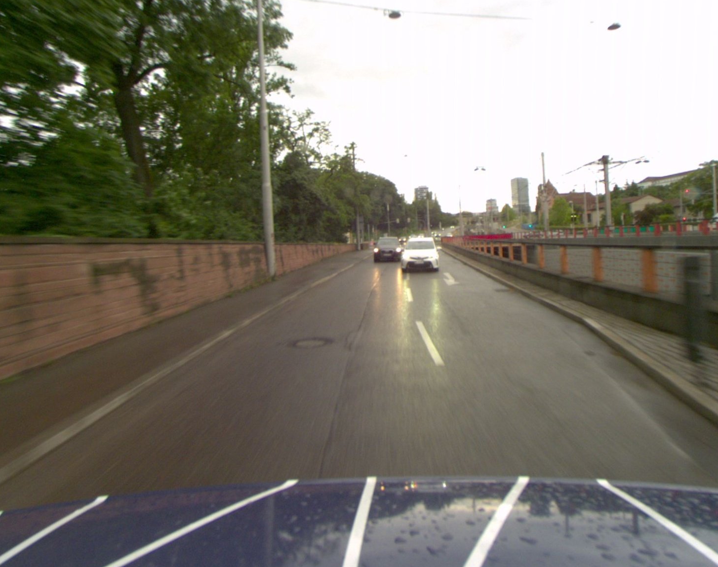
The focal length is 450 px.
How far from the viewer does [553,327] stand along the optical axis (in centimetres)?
830

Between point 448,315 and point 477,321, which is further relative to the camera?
point 448,315

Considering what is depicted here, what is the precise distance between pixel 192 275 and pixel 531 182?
55659 mm

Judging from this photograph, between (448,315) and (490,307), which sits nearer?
(448,315)

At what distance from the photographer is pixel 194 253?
11.0 m

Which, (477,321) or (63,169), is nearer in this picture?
(477,321)

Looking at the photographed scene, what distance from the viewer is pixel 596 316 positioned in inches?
336

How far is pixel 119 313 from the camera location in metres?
7.62

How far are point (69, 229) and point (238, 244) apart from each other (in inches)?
345

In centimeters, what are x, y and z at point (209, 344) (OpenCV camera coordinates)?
(-239, 96, 738)

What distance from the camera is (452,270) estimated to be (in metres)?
21.6

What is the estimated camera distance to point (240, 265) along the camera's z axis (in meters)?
14.5

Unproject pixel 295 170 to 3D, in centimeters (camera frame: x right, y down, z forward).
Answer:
(-403, -724, 2820)

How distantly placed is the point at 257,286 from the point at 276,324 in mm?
6391

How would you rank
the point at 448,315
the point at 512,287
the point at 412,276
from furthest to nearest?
1. the point at 412,276
2. the point at 512,287
3. the point at 448,315

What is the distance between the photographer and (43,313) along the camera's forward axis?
5936 mm

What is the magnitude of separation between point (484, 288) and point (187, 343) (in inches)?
380

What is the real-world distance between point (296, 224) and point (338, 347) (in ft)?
71.4

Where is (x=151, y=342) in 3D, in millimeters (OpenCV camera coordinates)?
(-3549, 982, 7924)

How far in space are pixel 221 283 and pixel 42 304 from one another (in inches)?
264

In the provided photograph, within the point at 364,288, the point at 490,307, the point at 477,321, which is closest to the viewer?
the point at 477,321

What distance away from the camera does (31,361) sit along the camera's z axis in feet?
18.6

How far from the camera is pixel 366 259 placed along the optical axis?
3199cm
